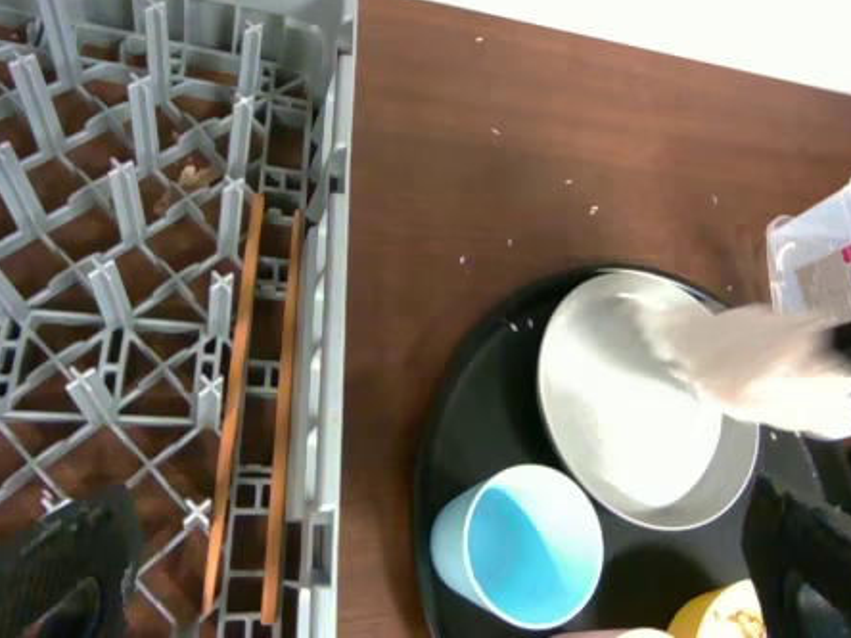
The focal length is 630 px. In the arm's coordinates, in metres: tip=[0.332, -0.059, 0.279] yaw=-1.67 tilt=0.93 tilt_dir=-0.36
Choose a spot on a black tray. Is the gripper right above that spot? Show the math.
Black tray: at (485, 433)
Going straight down, the gripper lands at: (274, 557)
Error right in the image ~ 0.129 m
Error up in the image ~ 0.080 m
Image right, in the arm's axes = (cos(yaw), sin(yaw)) = (cos(-1.67), sin(-1.67)) = (-0.099, -0.995)
Image up, in the arm's axes = (-sin(yaw), cos(yaw)) = (0.995, -0.099)
Move = error right * image right + error up * image up = 0.129 * (-0.099, -0.995) + 0.080 * (0.995, -0.099) = (0.067, -0.136) m
New position = tip + move = (0.332, -0.059) + (0.067, -0.136) = (0.399, -0.195) m
Length of the move = sqrt(0.067**2 + (-0.136)**2) = 0.152 m
Lined up (within 0.02 m)? 0.152 >= 0.02, so no
